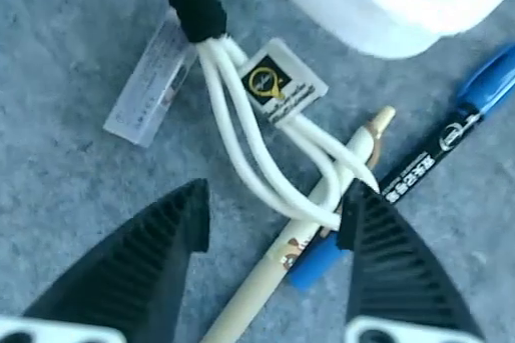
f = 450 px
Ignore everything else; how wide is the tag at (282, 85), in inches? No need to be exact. 1 inch wide.
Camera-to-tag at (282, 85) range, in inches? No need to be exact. I'd say 7 inches.
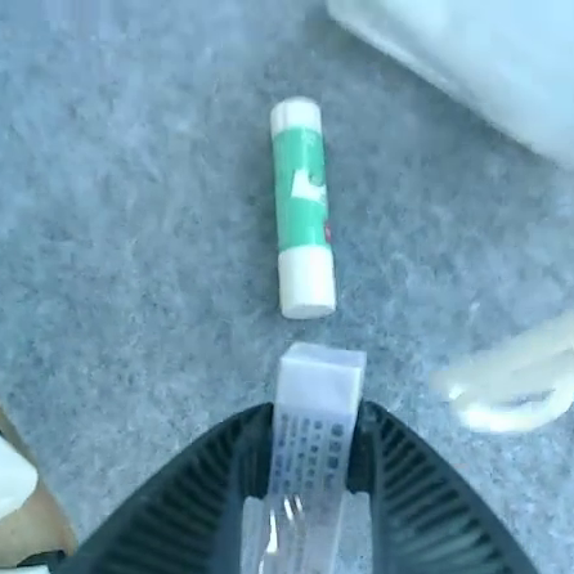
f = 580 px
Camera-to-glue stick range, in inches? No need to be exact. I'd say 8 inches.
